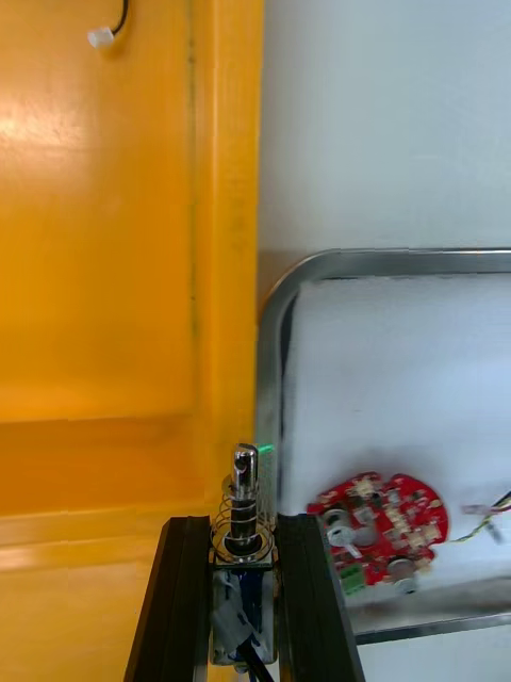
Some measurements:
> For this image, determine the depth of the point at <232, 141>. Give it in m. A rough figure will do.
I'd say 0.13m.
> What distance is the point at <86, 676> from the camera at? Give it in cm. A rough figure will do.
Depth: 29cm.
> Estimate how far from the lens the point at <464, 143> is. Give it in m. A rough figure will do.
Approximately 0.21m.
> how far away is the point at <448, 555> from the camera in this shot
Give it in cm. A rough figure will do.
About 29cm.
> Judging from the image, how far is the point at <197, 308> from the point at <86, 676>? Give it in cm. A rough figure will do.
approx 27cm
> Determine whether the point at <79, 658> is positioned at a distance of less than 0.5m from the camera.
Yes
